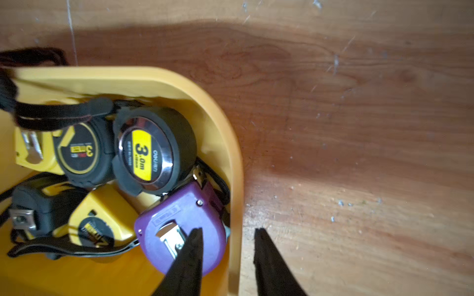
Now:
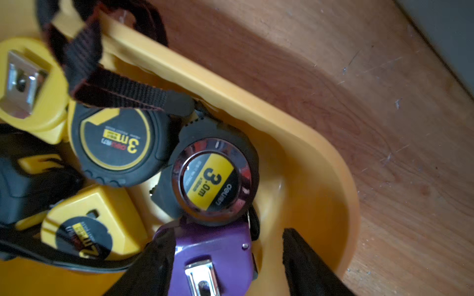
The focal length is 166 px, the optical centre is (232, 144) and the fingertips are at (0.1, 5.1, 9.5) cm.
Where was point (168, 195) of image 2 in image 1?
[126, 179]
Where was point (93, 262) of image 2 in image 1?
[102, 249]
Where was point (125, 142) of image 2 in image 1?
[84, 150]
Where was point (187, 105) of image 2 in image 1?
[106, 104]
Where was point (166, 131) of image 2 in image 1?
[106, 130]
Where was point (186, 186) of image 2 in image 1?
[130, 166]
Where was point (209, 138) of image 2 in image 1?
[127, 120]
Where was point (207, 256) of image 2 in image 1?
[172, 220]
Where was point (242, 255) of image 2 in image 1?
[201, 211]
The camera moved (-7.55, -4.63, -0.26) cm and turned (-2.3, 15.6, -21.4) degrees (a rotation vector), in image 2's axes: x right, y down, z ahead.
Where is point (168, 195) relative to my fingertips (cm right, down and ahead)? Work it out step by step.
In image 1: (126, 179)
Lens distortion: small
Without the rotation = (126, 179) rotated by (2.3, -15.6, 21.4) degrees = (42, 119)
Shift in x = 42 - 168 = -126 px
Pixels from centre = 42 - 232 = -190 px
Depth = (focal length * move right - pixels from centre * move ahead) / shift = (166 * (-7.55) - (-190) * (-0.26)) / (-126) = (-1253.3 - 49.4) / (-126) = -1302.7 / (-126) = 10.3 cm
Right of the camera: about -3.9 cm
Down from the camera: about 2.9 cm
Offset = (right, down, depth) - fingertips = (-3.9, 2.9, 10.3) - (0.1, 5.1, 9.5) = (-4.0, -2.2, 0.8) cm
Between the fingers? no
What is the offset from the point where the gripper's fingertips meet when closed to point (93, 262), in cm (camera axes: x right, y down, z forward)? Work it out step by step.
In image 1: (102, 249)
Lens distortion: small
Without the rotation = (102, 249) rotated by (2.3, -15.6, 21.4) degrees = (-33, 194)
Shift in x = -33 - 93 = -126 px
Pixels from centre = -33 - 232 = -265 px
Depth = (focal length * move right - pixels from centre * move ahead) / shift = (166 * (-7.55) - (-265) * (-0.26)) / (-126) = (-1253.3 - 68.9) / (-126) = -1322.2 / (-126) = 10.5 cm
Right of the camera: about -8.8 cm
Down from the camera: about 7.0 cm
Offset = (right, down, depth) - fingertips = (-8.8, 7.0, 10.5) - (0.1, 5.1, 9.5) = (-8.9, 1.9, 1.0) cm
Between the fingers? no
